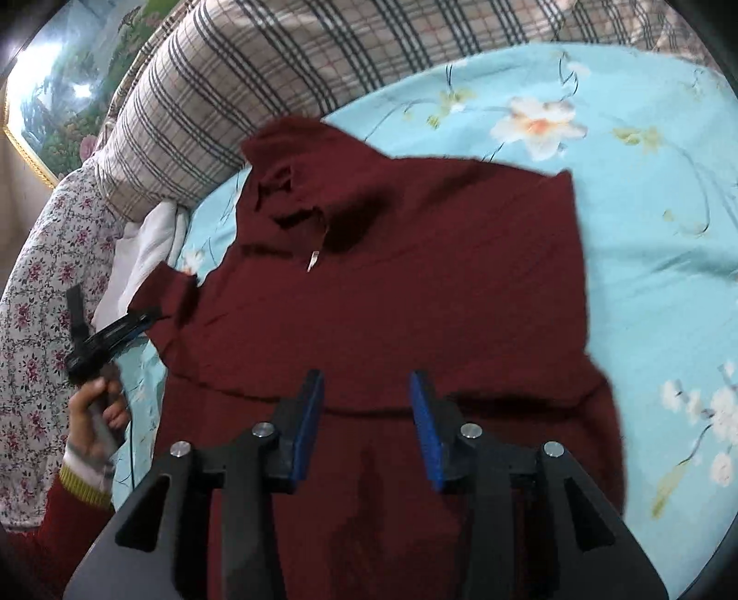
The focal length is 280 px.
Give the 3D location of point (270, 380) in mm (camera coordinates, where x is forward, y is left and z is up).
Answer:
(232, 83, -67)

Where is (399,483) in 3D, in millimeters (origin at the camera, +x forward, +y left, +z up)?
(140, -20, -104)

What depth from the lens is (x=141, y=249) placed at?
49.8 cm

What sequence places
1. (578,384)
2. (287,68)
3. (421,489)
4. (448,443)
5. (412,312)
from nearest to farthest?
(448,443) < (578,384) < (421,489) < (412,312) < (287,68)

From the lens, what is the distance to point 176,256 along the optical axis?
1.732 ft

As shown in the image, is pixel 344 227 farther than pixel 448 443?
Yes

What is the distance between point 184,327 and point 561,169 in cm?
49.0

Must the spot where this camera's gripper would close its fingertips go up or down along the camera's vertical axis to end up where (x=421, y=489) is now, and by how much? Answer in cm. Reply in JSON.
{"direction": "down", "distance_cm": 6.7}

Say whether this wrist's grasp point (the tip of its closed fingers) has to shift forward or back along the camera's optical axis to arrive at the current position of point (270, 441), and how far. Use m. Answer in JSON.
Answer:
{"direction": "back", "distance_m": 0.057}

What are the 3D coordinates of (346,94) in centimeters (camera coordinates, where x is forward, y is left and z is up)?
(34.3, 2.8, 31.6)

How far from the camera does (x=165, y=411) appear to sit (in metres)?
0.296

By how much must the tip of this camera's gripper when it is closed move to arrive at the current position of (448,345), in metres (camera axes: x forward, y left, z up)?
(0.041, -0.051, 0.011)

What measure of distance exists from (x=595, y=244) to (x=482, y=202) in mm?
100

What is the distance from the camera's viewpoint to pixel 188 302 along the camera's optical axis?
37.6cm

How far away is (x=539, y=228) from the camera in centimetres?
16.3

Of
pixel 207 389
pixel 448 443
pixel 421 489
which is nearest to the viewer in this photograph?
pixel 448 443

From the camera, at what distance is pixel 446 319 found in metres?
0.180

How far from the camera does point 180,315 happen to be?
1.193ft

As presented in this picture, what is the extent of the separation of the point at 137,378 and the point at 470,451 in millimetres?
607

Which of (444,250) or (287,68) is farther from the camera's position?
(287,68)

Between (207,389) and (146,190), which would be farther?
(146,190)

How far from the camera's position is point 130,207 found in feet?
1.834

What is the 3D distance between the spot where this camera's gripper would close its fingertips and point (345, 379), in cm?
7.3

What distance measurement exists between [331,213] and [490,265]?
14.9 cm

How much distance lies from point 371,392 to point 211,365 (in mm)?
206

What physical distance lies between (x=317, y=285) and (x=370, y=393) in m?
0.123

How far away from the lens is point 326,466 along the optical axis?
0.556 feet
